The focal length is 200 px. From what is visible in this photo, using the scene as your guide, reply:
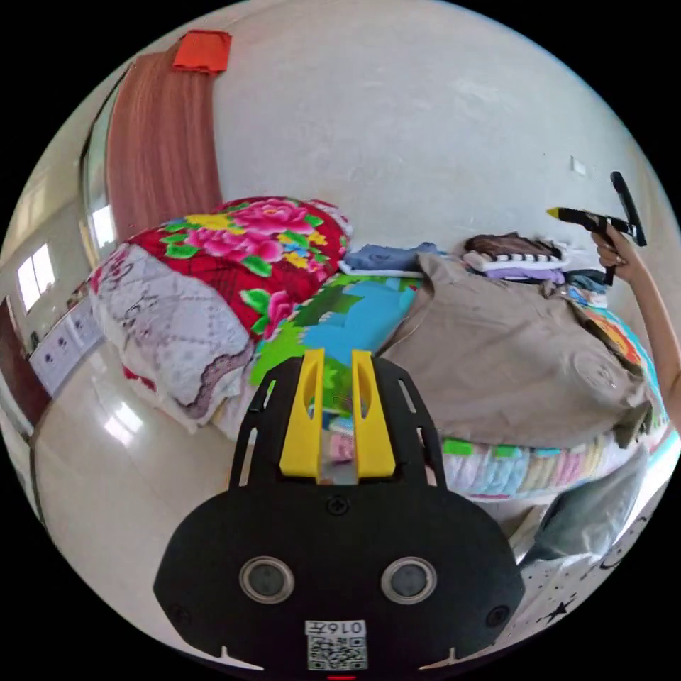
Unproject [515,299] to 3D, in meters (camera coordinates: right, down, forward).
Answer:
(0.629, -0.177, 0.559)

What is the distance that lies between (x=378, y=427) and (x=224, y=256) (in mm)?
534

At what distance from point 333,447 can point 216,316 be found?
320mm

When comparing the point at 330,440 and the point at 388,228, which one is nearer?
the point at 330,440

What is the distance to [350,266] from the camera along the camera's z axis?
2.552 feet

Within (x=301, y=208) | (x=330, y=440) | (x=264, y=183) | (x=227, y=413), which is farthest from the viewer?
(x=264, y=183)

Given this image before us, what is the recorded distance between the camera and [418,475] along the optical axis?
0.057m

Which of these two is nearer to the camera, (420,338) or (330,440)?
(330,440)

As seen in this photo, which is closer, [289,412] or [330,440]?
[289,412]

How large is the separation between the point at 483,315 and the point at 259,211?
92.3 cm

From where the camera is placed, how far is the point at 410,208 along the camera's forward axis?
0.907 meters

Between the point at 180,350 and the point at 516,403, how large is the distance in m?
0.593

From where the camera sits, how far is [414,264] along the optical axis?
0.722 metres

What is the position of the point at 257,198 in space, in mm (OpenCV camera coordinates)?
(-426, -734, 775)

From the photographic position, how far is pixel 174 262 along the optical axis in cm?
37.0

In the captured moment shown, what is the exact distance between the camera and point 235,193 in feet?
3.459

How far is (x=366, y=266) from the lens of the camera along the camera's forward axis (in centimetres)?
76.3

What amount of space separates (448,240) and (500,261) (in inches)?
15.59

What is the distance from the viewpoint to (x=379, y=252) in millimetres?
888

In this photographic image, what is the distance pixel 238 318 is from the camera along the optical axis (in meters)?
0.361

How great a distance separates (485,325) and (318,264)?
0.546 m

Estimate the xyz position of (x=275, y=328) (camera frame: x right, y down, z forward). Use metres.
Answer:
(-0.165, -0.048, 0.470)

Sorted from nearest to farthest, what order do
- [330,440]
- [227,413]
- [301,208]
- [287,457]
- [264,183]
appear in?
[287,457] → [330,440] → [227,413] → [301,208] → [264,183]
